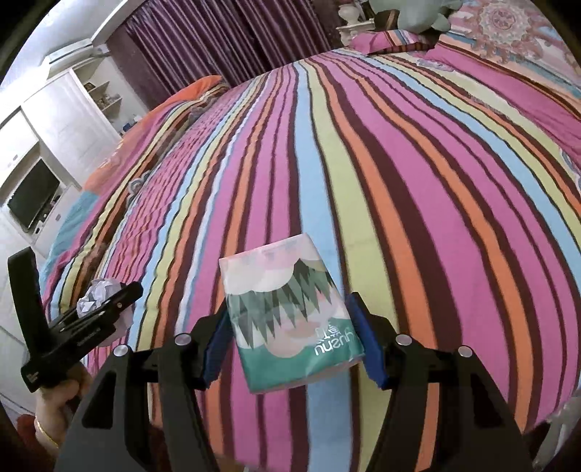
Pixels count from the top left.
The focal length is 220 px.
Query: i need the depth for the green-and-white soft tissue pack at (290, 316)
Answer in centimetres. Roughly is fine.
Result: 9 cm
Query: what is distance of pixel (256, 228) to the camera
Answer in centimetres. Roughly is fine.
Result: 25 cm
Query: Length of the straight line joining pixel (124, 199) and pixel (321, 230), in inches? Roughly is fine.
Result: 26 in
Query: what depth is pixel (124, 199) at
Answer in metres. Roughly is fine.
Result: 0.55 m
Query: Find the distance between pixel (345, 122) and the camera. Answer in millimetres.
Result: 319 mm
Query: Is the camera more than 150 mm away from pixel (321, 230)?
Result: yes
